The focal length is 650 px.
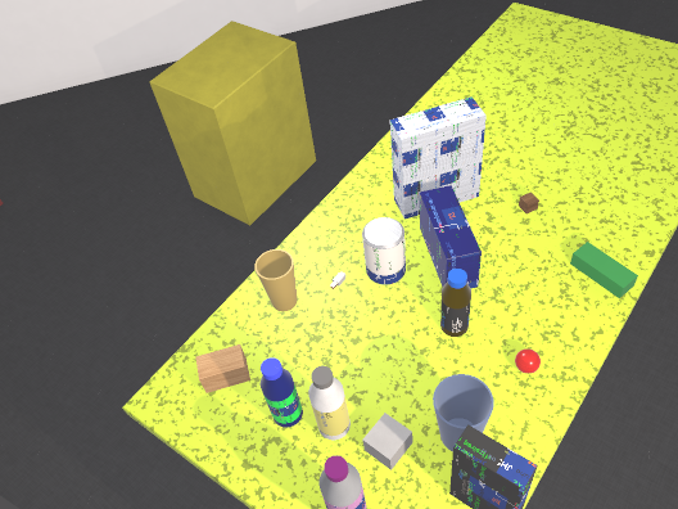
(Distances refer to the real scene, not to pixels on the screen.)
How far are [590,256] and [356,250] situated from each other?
0.43m

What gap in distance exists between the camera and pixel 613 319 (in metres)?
1.10

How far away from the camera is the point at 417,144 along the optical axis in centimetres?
115.6

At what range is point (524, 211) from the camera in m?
1.27

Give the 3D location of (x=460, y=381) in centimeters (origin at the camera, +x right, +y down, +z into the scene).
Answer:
(17.7, 18.4, 94.2)

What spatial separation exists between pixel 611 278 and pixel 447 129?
38.4cm

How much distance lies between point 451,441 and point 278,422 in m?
0.27

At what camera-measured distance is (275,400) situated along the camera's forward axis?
96.3cm

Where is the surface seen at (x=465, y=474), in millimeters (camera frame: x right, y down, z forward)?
(167, 290, 851)

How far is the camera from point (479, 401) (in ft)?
3.12

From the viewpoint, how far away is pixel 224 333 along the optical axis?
116.3cm

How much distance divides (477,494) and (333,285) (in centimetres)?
46.1

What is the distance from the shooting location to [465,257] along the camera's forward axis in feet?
3.60

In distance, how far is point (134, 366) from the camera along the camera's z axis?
2047 mm

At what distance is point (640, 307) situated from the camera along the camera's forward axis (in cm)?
199.2

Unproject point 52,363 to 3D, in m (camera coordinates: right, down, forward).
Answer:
(-0.922, 0.349, 2.089)
